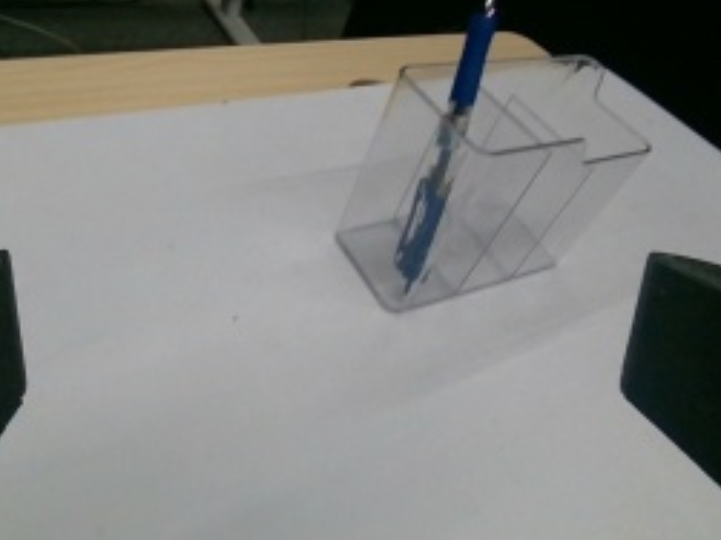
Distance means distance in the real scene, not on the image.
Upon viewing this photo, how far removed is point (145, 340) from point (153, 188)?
100 millimetres

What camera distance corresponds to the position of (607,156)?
1.097 ft

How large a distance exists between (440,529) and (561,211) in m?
0.165

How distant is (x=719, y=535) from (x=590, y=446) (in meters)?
0.061

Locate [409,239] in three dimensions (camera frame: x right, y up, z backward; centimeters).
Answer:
(2.1, 1.4, -28.6)

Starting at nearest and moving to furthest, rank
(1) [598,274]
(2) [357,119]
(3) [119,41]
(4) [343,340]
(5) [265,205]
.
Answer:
(4) [343,340] < (5) [265,205] < (1) [598,274] < (2) [357,119] < (3) [119,41]

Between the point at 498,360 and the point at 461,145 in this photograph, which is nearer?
the point at 461,145

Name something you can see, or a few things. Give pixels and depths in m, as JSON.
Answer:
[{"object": "holder", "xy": [492, 182], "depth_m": 0.260}, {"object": "pen", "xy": [443, 162], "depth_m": 0.257}]

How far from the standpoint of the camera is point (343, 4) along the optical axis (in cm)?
207.0

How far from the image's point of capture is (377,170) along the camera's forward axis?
0.966 feet

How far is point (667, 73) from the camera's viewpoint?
1.110 m

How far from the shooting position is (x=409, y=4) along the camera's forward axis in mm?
1398

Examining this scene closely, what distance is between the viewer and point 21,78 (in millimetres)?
382

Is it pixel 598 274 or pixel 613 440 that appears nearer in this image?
pixel 613 440

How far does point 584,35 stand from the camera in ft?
4.055

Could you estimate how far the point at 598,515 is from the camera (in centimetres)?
27.4

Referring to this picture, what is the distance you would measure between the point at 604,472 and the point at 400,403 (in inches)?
3.75

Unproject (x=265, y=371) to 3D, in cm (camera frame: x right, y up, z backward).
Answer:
(-4.2, -4.4, -26.7)
